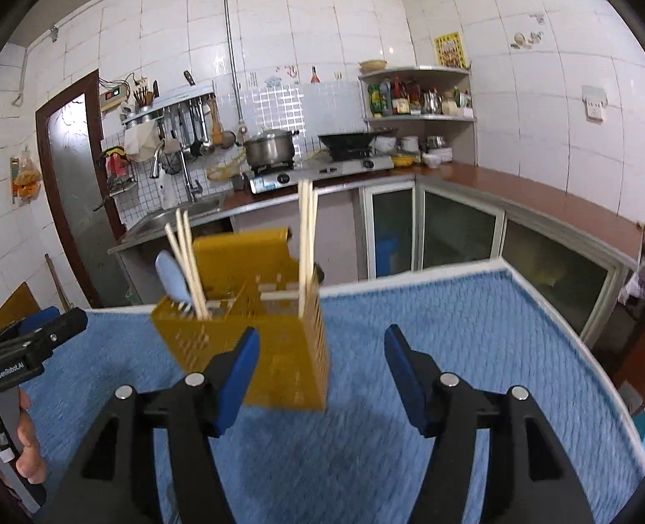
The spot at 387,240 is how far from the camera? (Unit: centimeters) 132.5
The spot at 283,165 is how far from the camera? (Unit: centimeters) 118.3
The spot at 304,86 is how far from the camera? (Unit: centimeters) 134.7
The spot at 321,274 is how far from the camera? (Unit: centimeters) 133.2
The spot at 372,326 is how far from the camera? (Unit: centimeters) 33.1
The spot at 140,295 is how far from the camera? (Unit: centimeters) 100.9
